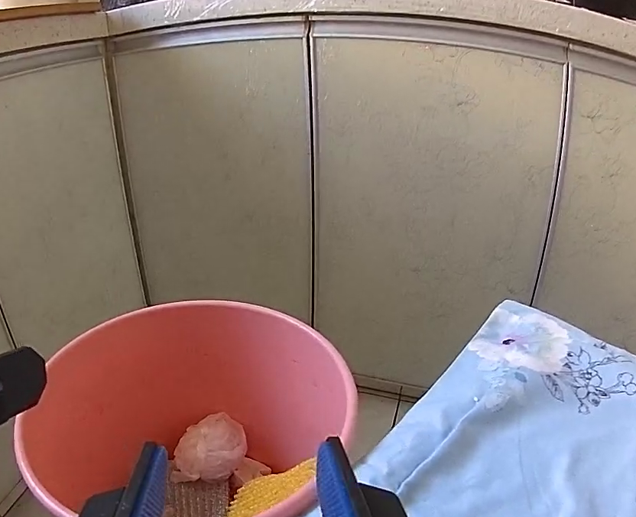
Prompt: What distance is the point at [302, 102] from the camera at in millimeters? Digits only.
Response: 732

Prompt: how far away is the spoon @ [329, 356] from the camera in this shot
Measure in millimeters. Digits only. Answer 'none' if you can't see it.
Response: none

Prompt: Quick one: the point at [511, 163] or the blue floral cloth @ [546, 516], which is farther out from the camera? Answer 'none' if you can't see it.
Response: point at [511, 163]

Prompt: dist the point at [446, 249] to the point at [602, 232] in millimeters? Digits only.
Response: 276

